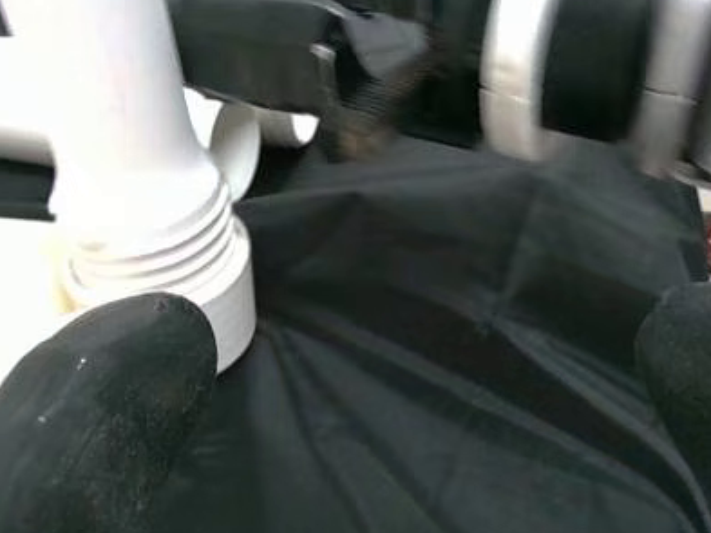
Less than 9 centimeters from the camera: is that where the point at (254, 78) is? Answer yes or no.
no
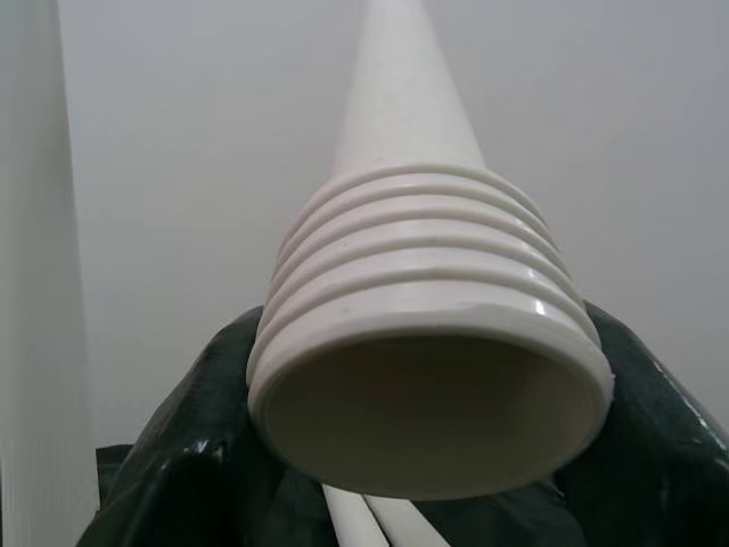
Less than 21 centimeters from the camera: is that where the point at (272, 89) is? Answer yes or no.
no
